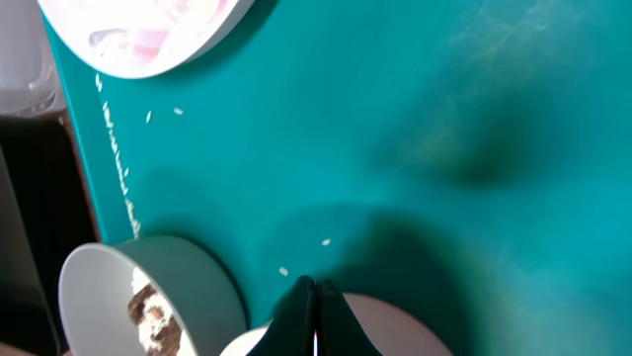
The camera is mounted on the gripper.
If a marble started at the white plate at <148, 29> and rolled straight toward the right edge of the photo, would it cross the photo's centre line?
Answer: yes
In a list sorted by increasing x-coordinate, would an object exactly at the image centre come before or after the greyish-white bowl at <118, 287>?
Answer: after
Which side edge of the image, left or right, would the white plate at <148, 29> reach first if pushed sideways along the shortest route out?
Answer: left
